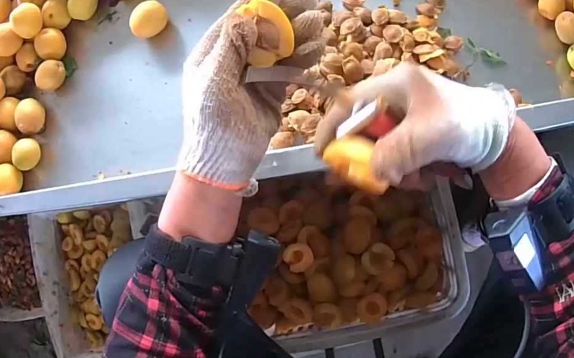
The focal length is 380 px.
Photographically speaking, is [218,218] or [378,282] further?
[378,282]

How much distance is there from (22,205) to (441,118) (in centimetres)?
47.2

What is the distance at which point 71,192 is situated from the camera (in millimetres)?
383

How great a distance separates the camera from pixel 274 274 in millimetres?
580

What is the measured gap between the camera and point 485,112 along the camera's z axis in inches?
8.72

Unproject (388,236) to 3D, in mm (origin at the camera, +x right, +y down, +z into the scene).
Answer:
(151, 87, 553)

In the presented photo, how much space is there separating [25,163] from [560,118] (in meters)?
0.66

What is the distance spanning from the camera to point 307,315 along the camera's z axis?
55.3 cm

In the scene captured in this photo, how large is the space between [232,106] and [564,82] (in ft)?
1.41

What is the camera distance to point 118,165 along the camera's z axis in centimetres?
43.8

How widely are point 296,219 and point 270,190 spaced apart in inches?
4.61

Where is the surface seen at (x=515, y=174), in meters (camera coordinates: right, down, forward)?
(0.164, 0.000, 0.238)

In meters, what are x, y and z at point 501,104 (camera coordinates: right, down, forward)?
(0.148, -0.048, 0.229)

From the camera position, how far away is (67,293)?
826 millimetres

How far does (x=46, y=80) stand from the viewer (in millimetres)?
440

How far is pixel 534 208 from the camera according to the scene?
23.2 cm

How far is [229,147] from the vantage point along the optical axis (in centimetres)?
26.5

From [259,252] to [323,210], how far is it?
0.30m

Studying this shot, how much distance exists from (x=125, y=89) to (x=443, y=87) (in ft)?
1.25
